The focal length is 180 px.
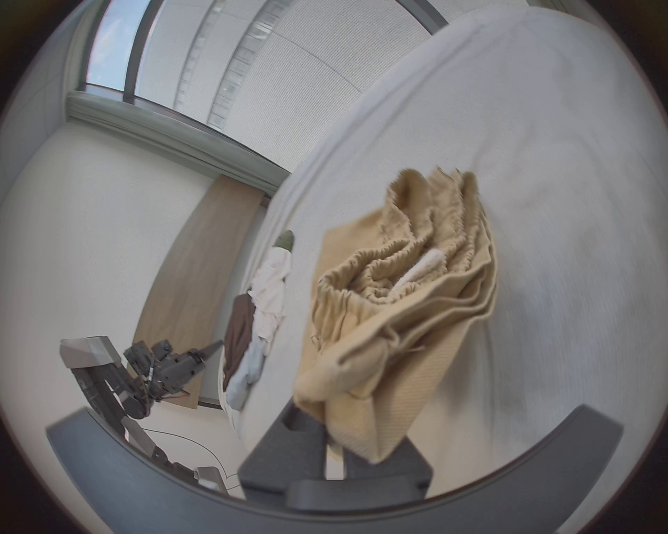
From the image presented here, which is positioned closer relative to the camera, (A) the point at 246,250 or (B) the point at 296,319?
(B) the point at 296,319

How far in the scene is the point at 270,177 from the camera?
122.3 cm

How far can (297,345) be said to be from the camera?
1.023ft

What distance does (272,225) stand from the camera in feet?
2.83

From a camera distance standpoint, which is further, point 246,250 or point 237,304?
point 246,250

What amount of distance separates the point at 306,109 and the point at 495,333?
4.365 feet

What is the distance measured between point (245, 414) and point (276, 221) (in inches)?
30.25

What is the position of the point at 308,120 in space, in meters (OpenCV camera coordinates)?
(-0.161, -0.939, 0.950)

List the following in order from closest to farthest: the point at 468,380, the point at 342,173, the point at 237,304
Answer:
the point at 468,380 < the point at 342,173 < the point at 237,304

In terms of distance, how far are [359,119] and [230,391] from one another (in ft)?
3.06

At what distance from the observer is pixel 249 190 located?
126.3 centimetres

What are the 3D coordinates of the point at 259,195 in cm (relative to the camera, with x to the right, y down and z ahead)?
(-58.5, -57.5, 131.2)

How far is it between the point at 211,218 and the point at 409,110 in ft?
3.96

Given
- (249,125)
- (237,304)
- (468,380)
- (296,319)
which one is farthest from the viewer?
(249,125)

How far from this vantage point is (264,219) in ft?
3.95

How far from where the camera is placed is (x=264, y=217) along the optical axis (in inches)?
51.06

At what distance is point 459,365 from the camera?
0.364 ft

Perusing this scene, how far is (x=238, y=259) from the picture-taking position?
1.06 meters

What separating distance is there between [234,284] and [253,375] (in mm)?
727

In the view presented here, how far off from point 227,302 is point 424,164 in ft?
3.51

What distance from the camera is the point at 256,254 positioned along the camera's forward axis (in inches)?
36.90

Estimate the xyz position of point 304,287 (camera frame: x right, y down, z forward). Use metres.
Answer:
(-0.060, 0.041, 0.368)

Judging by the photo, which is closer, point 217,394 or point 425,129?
point 425,129
